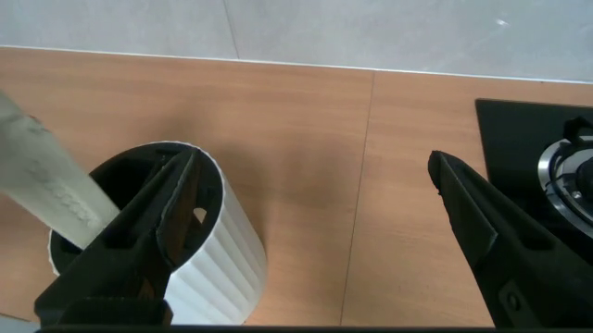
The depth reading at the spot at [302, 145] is 22.0 in.
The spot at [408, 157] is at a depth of 20.2 in.
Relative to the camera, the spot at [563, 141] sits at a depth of 18.9 in.
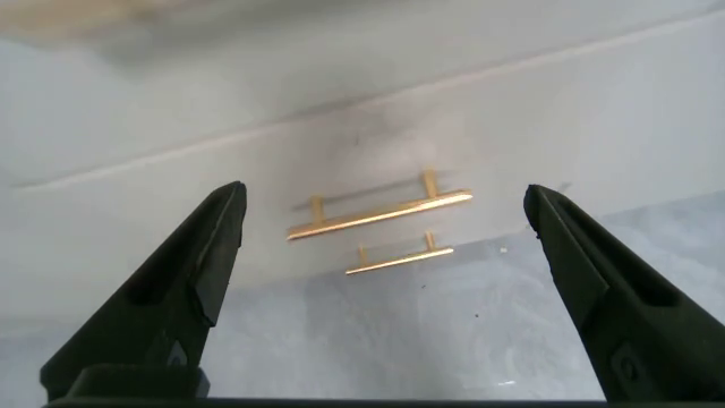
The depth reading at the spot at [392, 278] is 28.4 in.
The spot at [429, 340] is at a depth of 26.6 in.
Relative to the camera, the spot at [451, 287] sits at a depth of 27.3 in.
